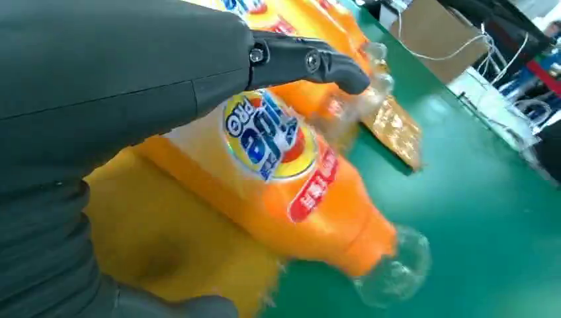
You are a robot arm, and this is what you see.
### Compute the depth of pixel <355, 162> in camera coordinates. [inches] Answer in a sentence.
Pixel <355, 162> sits 12.6 in from the camera.

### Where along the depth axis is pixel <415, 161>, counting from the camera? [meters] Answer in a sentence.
From the lens, pixel <415, 161> is about 0.389 m away.

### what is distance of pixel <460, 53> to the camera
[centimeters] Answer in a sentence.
Pixel <460, 53> sits 65.4 cm from the camera.

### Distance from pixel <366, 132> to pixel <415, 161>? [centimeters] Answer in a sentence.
Between pixel <415, 161> and pixel <366, 132>, the distance is 8.6 cm.

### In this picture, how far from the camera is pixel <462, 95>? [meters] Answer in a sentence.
Pixel <462, 95> lies at roughly 0.672 m from the camera.

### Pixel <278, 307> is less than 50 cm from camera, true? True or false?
true

